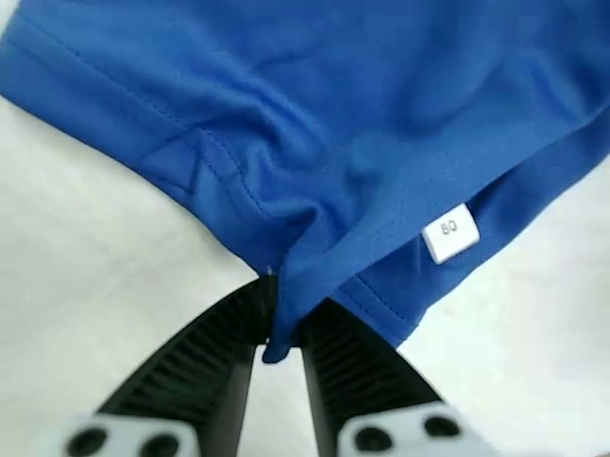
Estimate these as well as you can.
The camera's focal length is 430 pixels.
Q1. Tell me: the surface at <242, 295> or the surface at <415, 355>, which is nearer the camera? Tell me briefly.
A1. The closer one is the surface at <242, 295>.

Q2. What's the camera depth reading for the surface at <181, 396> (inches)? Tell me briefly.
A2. It's 3.3 inches away.

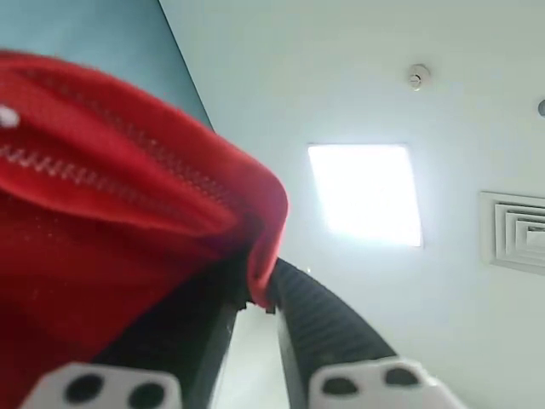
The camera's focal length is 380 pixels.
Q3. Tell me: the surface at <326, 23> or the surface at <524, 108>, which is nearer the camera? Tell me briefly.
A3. The closer one is the surface at <524, 108>.

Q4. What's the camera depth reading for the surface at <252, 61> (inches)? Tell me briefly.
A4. It's 80.5 inches away.

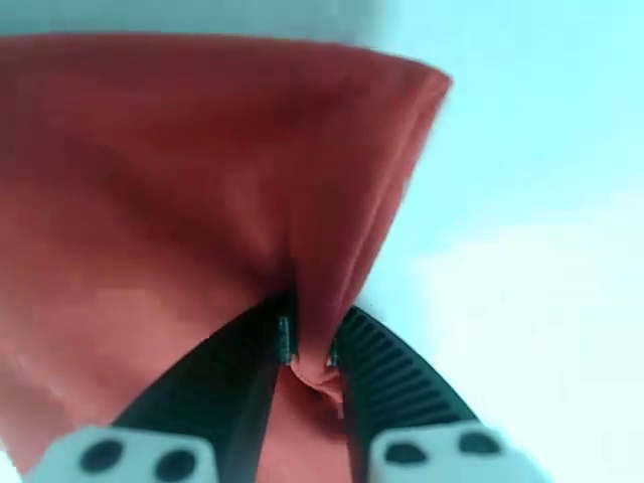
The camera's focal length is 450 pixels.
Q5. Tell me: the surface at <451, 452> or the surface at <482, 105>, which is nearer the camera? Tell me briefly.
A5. The closer one is the surface at <451, 452>.

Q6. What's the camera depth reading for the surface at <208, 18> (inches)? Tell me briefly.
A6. It's 4.5 inches away.

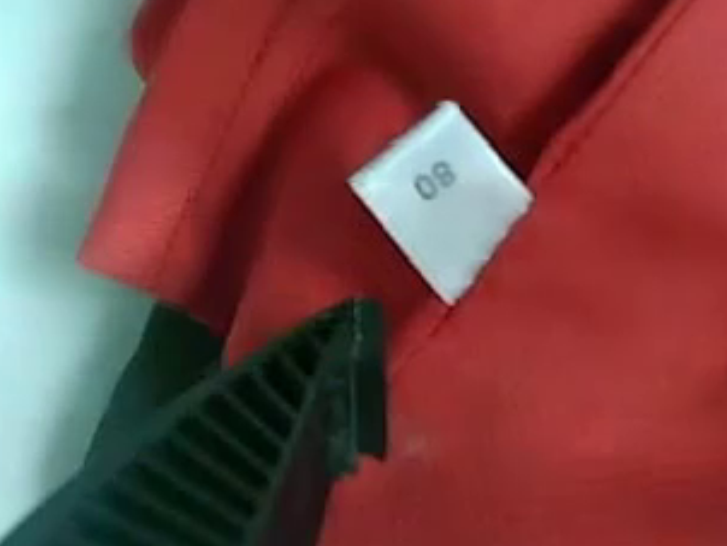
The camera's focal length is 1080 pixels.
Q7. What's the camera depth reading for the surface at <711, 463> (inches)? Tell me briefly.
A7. It's 4.7 inches away.

